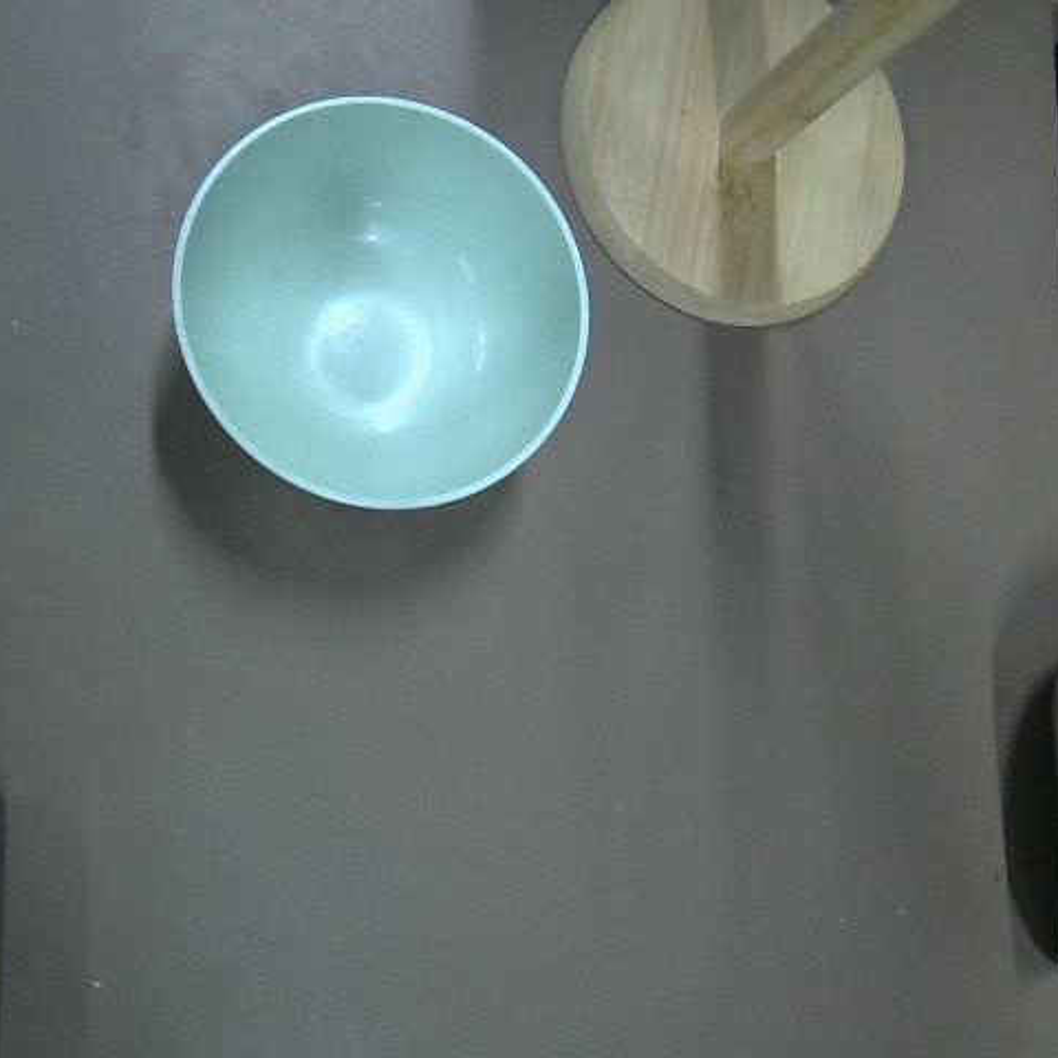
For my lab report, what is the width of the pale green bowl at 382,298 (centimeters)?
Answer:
13.3 centimeters or so.
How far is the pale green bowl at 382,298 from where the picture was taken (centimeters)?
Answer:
36.8 centimeters from the camera.
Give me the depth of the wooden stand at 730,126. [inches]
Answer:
The camera is 15.7 inches from the wooden stand at 730,126.
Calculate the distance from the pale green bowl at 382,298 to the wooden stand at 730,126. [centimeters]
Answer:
roughly 15.7 centimeters
